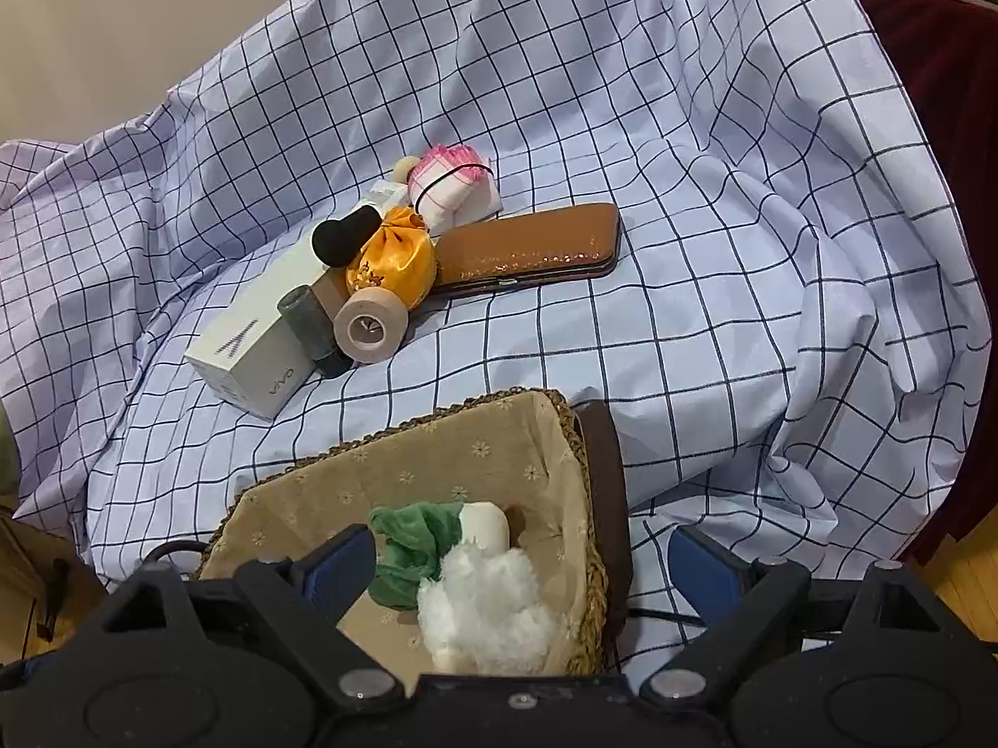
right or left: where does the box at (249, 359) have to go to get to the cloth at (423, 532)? right
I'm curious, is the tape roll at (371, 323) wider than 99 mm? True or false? false
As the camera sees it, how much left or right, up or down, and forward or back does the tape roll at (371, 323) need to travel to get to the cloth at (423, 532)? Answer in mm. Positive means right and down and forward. [+56, +121, -99]
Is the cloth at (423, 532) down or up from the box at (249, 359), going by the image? down
